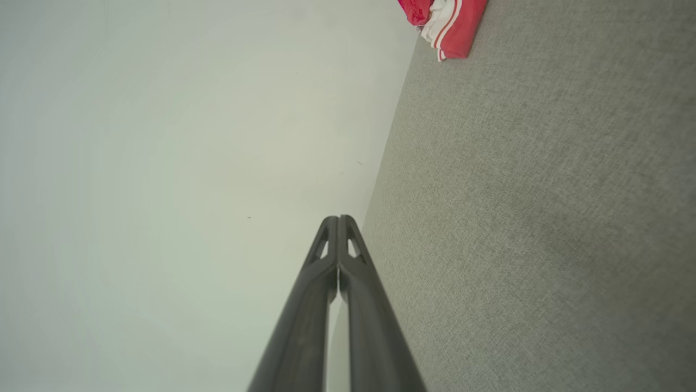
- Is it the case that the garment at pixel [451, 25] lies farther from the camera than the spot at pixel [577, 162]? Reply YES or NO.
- YES
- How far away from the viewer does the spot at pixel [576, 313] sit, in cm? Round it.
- 13cm
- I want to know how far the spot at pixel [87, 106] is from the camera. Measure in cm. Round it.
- 51cm
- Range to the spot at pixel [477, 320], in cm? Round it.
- 19cm
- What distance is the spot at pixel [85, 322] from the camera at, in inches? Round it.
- 28in
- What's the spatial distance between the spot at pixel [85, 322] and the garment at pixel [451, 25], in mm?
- 1068mm
